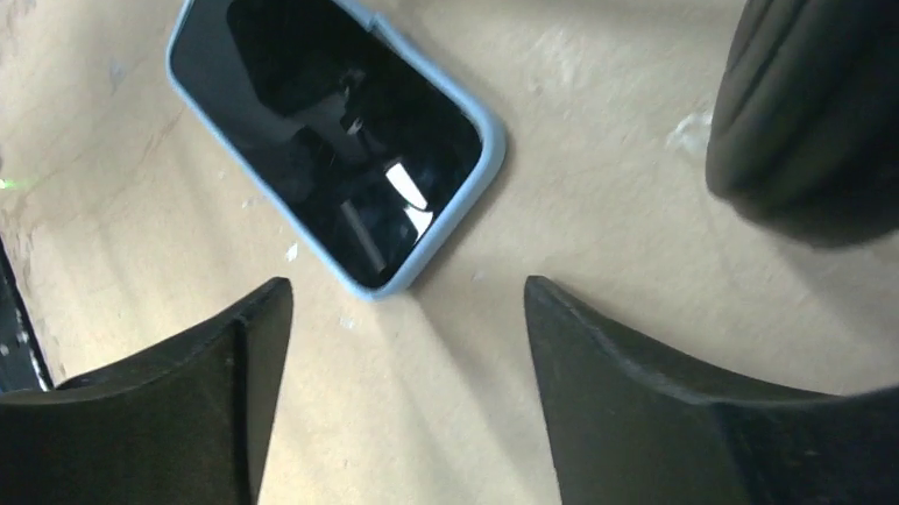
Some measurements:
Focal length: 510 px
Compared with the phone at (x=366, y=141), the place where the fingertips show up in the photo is lower.
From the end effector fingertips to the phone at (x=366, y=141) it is 5.1cm.
